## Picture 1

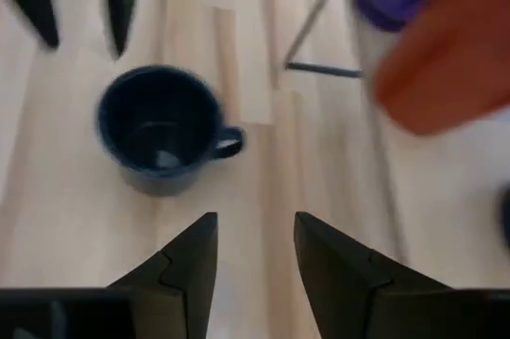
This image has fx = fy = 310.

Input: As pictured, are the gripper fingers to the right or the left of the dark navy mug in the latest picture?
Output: right
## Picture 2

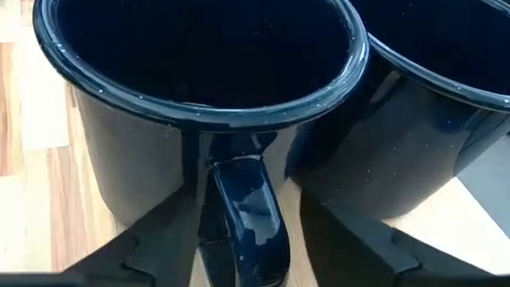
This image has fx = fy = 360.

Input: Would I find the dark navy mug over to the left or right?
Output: right
